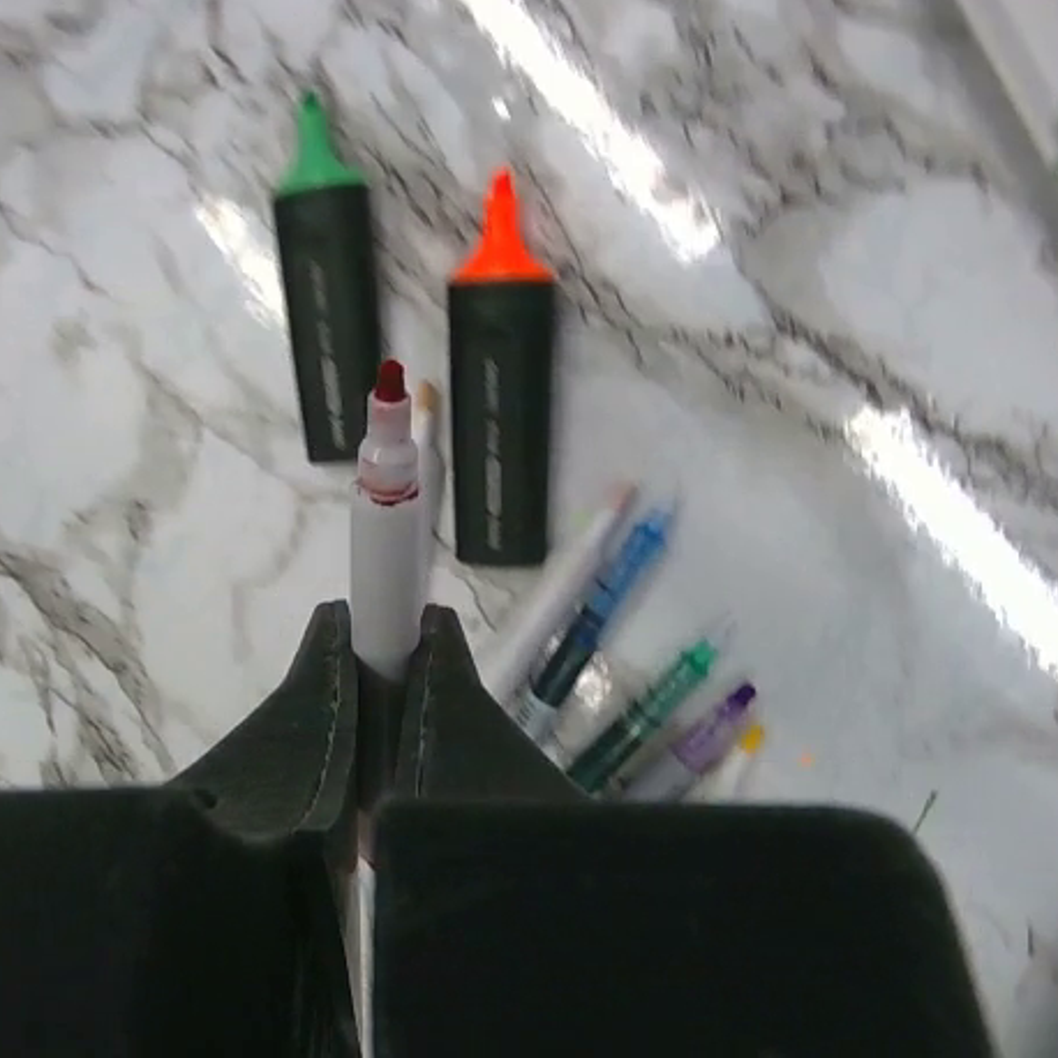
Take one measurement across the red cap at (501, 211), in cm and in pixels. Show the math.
Real size ≈ 2.8 cm
Opposite edges: (500, 172), (503, 280)
Size in the image = √((503 − 500)² + (280 − 172)²) = 108 px
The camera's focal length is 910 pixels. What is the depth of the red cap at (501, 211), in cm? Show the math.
Depth = focal length × real size ÷ size in the image = 910 × 2.8 ÷ 108 = 23.6 cm
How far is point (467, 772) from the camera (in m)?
0.08
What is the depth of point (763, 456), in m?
0.22
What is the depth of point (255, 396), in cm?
26.5
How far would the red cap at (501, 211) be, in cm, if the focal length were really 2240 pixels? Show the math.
Depth = focal length × real size ÷ size in the image = 2240 × 2.8 ÷ 108 = 58.1 cm
